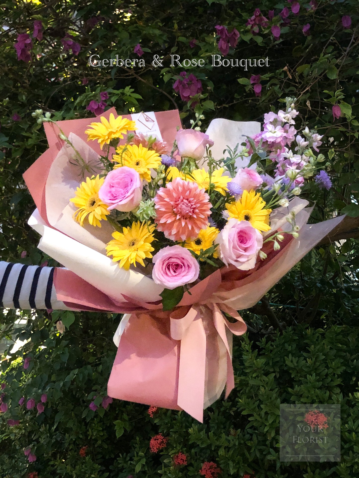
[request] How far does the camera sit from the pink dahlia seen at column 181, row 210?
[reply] about 28.8 in
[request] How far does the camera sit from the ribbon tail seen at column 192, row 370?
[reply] about 33.1 in
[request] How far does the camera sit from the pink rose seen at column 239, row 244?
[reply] about 29.5 in
